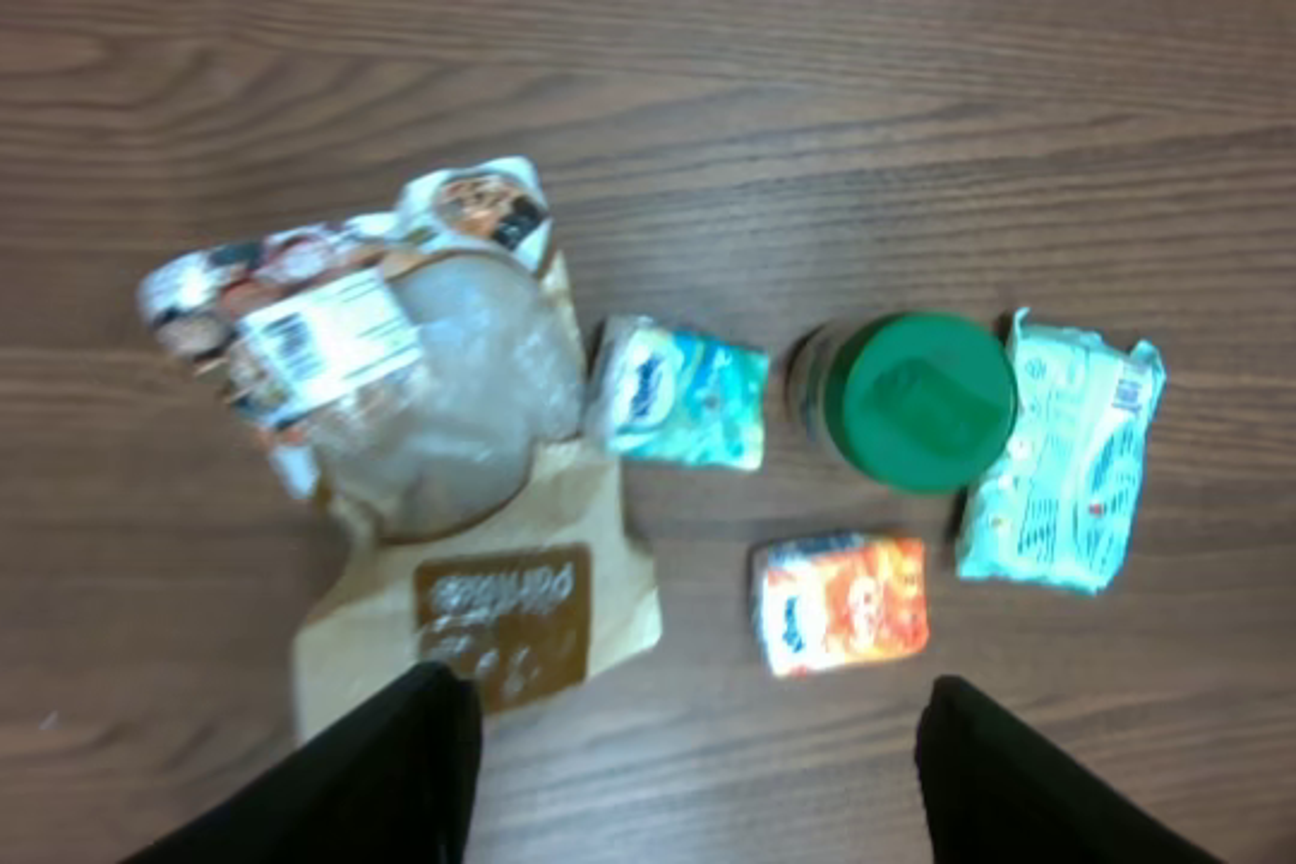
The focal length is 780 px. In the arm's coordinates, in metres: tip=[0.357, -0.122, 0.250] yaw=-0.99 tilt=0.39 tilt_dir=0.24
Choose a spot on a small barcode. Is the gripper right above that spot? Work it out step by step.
Small barcode: pixel (289, 332)
Going straight down, the gripper lands at: (615, 464)
Gap right in the picture ~ -0.118 m
Gap up in the picture ~ 0.051 m
Picture right, in the arm's axes = (cos(yaw), sin(yaw)) = (cos(-0.99), sin(-0.99)) = (0.549, -0.836)
Picture up, in the arm's axes = (-sin(yaw), cos(yaw)) = (0.836, 0.549)
Move = gap right * picture right + gap up * picture up = -0.118 * (0.549, -0.836) + 0.051 * (0.836, 0.549) = (-0.022, 0.127) m
New position = tip + move = (0.357, -0.122) + (-0.022, 0.127) = (0.335, 0.005) m
Distance to move = sqrt((-0.022)**2 + 0.127**2) = 0.129 m
Lined up (within 0.02 m)? 0.129 >= 0.02, so no
